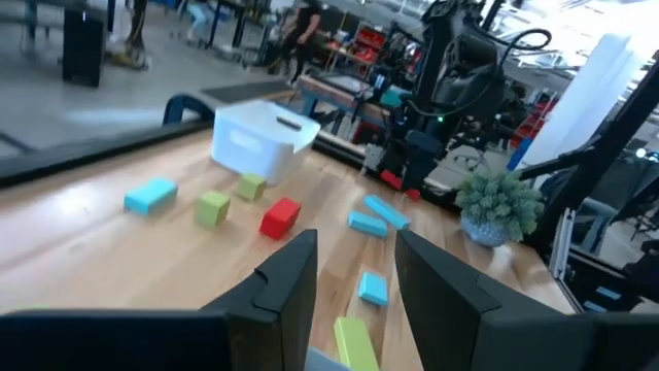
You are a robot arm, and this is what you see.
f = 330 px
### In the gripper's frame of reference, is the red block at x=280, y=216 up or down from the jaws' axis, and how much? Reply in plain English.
Shift 118 millimetres down.

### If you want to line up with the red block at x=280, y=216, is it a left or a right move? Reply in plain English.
Confirmed: left.

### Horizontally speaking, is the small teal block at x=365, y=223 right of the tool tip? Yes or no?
Yes.

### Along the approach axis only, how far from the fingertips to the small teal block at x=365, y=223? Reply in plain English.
Around 367 millimetres to go.

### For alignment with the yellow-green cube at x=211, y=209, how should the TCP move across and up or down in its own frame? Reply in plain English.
Move 150 millimetres left and 99 millimetres down.

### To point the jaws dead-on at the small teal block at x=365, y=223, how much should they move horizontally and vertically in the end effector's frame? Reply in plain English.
You'd move 39 millimetres right and 169 millimetres down.

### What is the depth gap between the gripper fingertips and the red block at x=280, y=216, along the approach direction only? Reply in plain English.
Around 278 millimetres to go.

